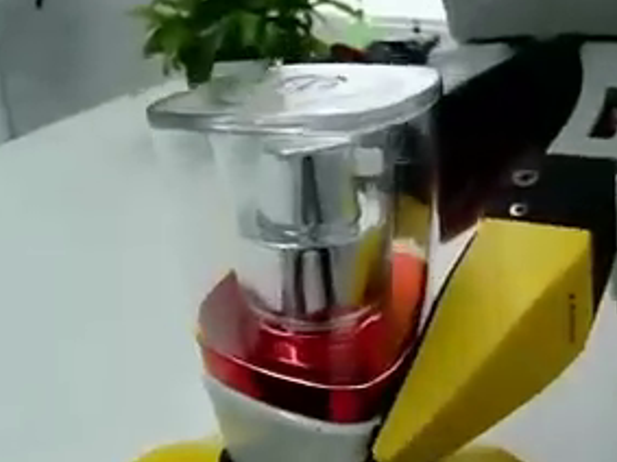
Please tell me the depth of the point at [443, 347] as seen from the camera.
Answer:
Around 2.7in.
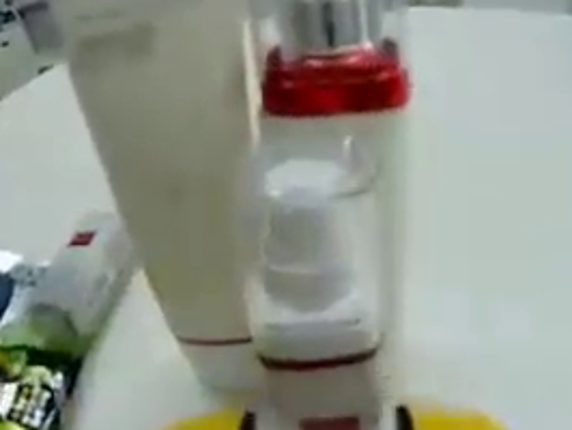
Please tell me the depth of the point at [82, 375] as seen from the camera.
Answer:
Around 7.5in.
